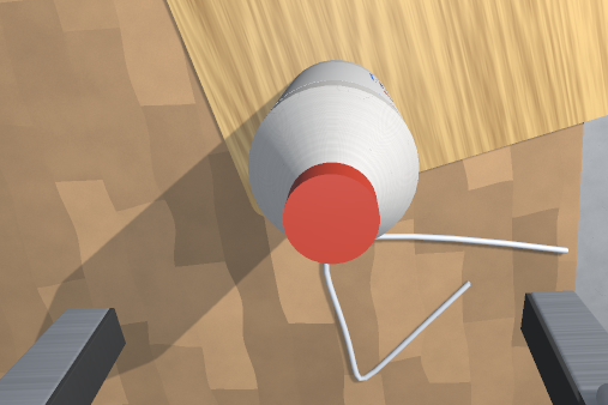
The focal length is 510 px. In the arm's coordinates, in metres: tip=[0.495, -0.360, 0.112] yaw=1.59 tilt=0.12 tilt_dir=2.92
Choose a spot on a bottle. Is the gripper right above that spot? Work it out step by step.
Bottle: pixel (341, 135)
Going straight down, the gripper lands at: (328, 219)
Gap right in the picture ≈ 0.005 m
Gap up in the picture ≈ 0.019 m
Picture right, in the arm's axes = (cos(yaw), sin(yaw)) = (cos(1.59), sin(1.59)) = (-0.019, 1.000)
Picture up, in the arm's axes = (-sin(yaw), cos(yaw)) = (-1.000, -0.019)
Move = gap right * picture right + gap up * picture up = 0.005 * (-0.019, 1.000) + 0.019 * (-1.000, -0.019) = (-0.019, 0.005) m
Target = tip + move = (0.495, -0.360) + (-0.019, 0.005) = (0.476, -0.355) m
Length of the move = sqrt((-0.019)^2 + 0.005^2) = 0.01965 m
Lined up (within 0.02 m)? 0.01965 < 0.02, so yes
